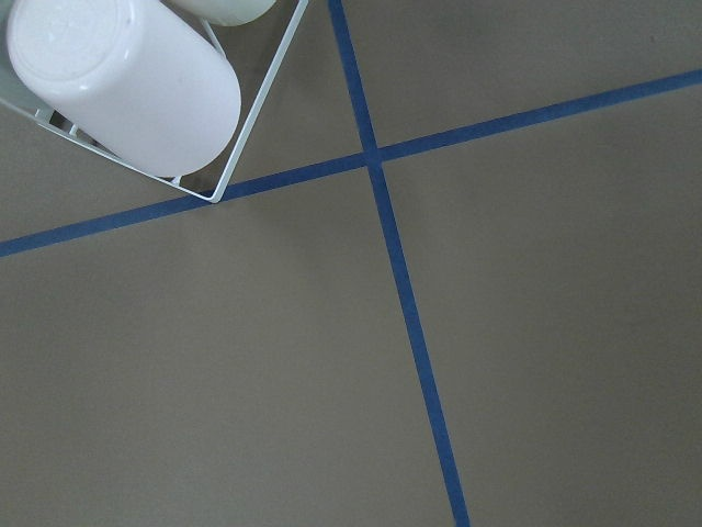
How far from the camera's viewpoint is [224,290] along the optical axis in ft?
1.150

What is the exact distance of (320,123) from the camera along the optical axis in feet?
1.152

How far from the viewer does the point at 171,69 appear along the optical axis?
0.698 ft

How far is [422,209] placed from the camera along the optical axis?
13.73 inches

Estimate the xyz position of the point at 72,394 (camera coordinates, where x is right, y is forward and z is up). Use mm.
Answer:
(-193, 352, -89)

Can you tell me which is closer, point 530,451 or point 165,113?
point 165,113

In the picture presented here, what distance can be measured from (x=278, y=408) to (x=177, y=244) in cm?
13.3

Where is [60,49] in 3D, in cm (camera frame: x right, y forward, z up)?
(-10.8, 18.9, 8.1)

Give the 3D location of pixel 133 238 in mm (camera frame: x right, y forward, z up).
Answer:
(-151, 353, 19)

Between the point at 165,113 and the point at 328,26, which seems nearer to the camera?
the point at 165,113

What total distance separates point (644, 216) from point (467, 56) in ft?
0.531

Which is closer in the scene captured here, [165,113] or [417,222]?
[165,113]

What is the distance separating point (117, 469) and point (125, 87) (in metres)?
0.270

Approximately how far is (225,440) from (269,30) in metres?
0.284

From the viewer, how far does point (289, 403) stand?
1.144 feet

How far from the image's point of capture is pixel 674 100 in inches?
13.61

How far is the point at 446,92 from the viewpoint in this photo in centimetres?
34.9

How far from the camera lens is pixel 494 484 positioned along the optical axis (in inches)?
13.57

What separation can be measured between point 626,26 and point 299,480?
382mm

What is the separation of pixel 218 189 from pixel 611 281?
0.273 m

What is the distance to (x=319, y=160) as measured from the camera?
13.81 inches
